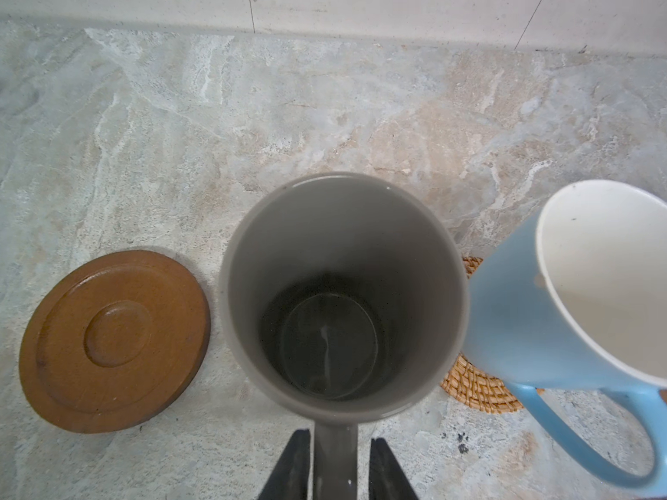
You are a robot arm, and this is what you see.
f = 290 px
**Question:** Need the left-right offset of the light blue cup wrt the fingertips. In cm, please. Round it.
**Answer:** right 15 centimeters

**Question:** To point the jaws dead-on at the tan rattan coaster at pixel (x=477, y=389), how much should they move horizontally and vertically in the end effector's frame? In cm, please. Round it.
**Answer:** right 9 centimeters / down 7 centimeters

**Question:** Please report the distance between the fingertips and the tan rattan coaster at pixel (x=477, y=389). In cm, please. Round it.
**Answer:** 14 centimeters

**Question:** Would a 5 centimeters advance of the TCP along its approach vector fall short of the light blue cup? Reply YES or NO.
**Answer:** YES

